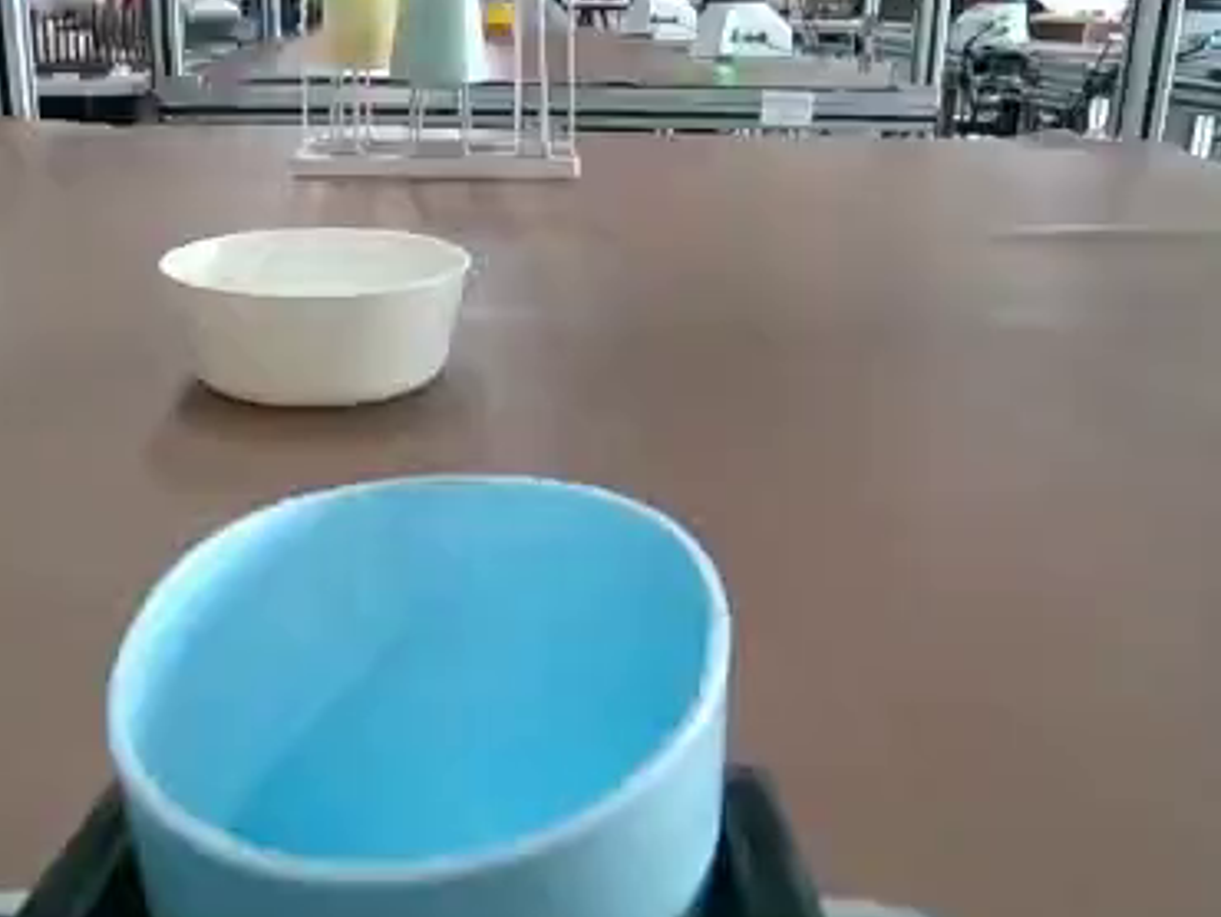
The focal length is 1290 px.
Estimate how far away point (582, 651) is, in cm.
16.9
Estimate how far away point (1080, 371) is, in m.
0.53
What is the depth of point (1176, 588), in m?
0.34
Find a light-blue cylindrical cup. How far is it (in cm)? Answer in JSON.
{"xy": [424, 707], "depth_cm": 17.6}
